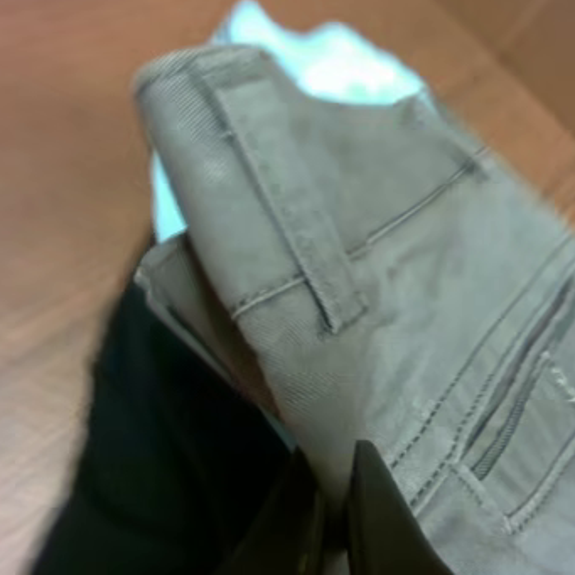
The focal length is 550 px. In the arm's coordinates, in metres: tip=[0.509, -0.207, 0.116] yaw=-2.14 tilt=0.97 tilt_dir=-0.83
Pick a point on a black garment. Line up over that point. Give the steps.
Black garment: pixel (162, 459)
Where the gripper would land: (221, 512)
Error right in the picture ~ -0.021 m
Error up in the picture ~ 0.016 m
Picture right, in the arm's axes = (cos(yaw), sin(yaw)) = (cos(-2.14), sin(-2.14)) = (-0.539, -0.842)
Picture up, in the arm's axes = (-sin(yaw), cos(yaw)) = (0.842, -0.539)
Move = error right * picture right + error up * picture up = -0.021 * (-0.539, -0.842) + 0.016 * (0.842, -0.539) = (0.025, 0.009) m
Goal = tip + move = (0.509, -0.207) + (0.025, 0.009) = (0.534, -0.198) m
Distance to move = sqrt(0.025**2 + 0.009**2) = 0.027 m
Lined up before moving (within 0.02 m)? 0.027 >= 0.02, so no
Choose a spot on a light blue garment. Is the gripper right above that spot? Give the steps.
Light blue garment: pixel (307, 59)
Where the gripper would land: (221, 512)
Error right in the picture ~ 0.023 m
Error up in the picture ~ 0.226 m
Picture right, in the arm's axes = (cos(yaw), sin(yaw)) = (cos(-2.14), sin(-2.14)) = (-0.539, -0.842)
Picture up, in the arm's axes = (-sin(yaw), cos(yaw)) = (0.842, -0.539)
Move = error right * picture right + error up * picture up = 0.023 * (-0.539, -0.842) + 0.226 * (0.842, -0.539) = (0.178, -0.141) m
Goal = tip + move = (0.509, -0.207) + (0.178, -0.141) = (0.687, -0.348) m
Distance to move = sqrt(0.178**2 + (-0.141)**2) = 0.227 m
Lined up (within 0.02 m)? 0.227 >= 0.02, so no
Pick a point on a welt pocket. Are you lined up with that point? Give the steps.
Welt pocket: pixel (525, 392)
Where the gripper would land: (221, 512)
Error right in the picture ~ 0.109 m
Error up in the picture ~ 0.045 m
Picture right, in the arm's axes = (cos(yaw), sin(yaw)) = (cos(-2.14), sin(-2.14)) = (-0.539, -0.842)
Picture up, in the arm's axes = (-sin(yaw), cos(yaw)) = (0.842, -0.539)
Move = error right * picture right + error up * picture up = 0.109 * (-0.539, -0.842) + 0.045 * (0.842, -0.539) = (-0.021, -0.116) m
Goal = tip + move = (0.509, -0.207) + (-0.021, -0.116) = (0.488, -0.323) m
Distance to move = sqrt((-0.021)**2 + (-0.116)**2) = 0.118 m
Lined up (within 0.02 m)? 0.118 >= 0.02, so no
